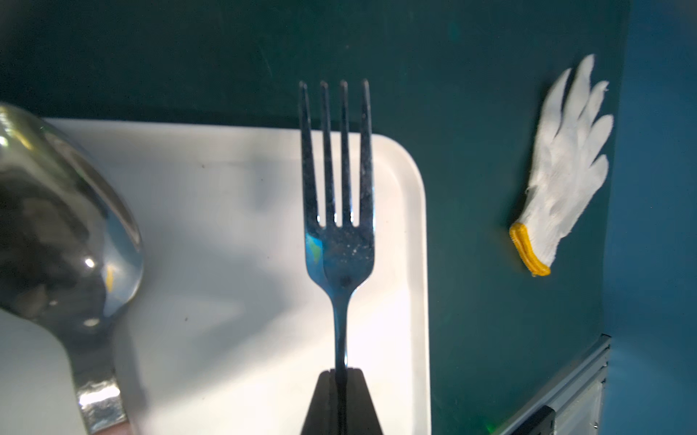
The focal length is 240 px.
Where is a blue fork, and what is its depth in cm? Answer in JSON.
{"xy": [339, 248], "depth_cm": 8.4}
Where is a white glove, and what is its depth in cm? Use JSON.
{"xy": [567, 177], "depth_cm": 24.4}
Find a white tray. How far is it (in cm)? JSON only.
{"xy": [223, 337], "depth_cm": 11.2}
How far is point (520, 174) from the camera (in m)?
0.220
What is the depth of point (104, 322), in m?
0.084
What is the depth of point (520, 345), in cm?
25.9
